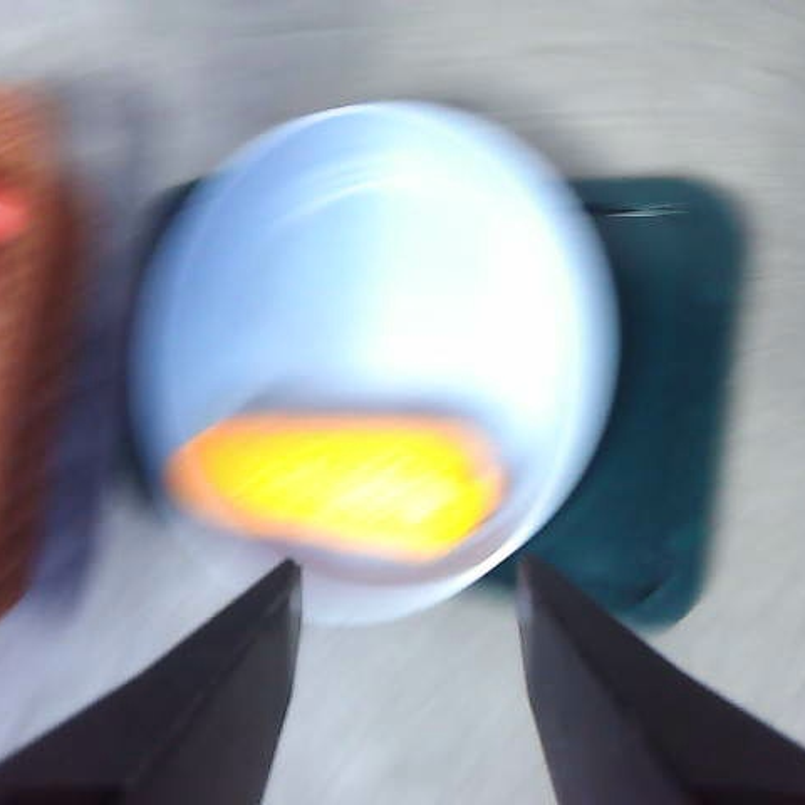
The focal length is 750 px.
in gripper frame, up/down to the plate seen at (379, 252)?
1.6 centimetres up.
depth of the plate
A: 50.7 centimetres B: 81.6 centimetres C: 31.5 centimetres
C
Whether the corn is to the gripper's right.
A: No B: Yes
A
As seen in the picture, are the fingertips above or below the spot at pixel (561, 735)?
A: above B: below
A
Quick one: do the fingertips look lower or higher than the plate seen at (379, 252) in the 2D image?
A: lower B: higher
A
